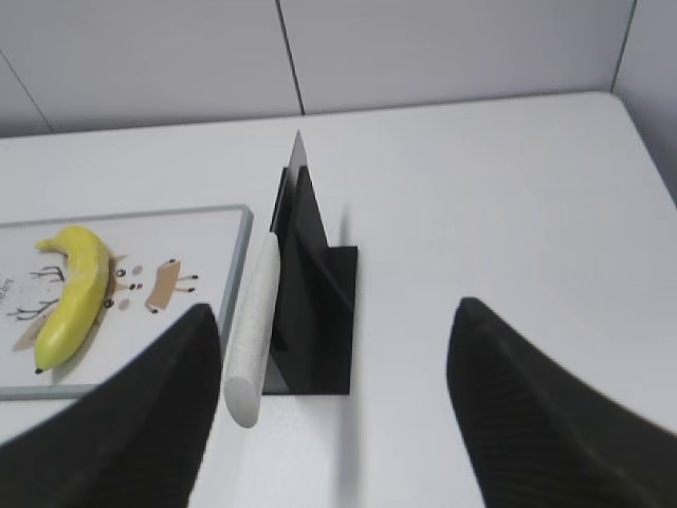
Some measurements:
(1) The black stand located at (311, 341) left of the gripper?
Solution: yes
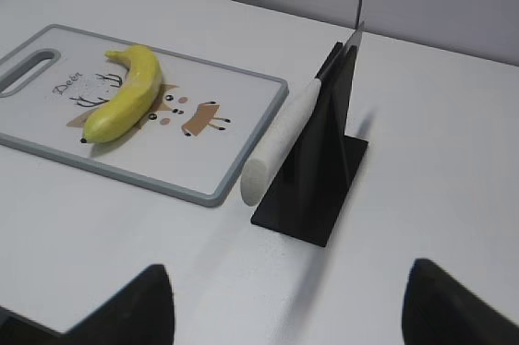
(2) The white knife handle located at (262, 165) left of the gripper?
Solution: yes
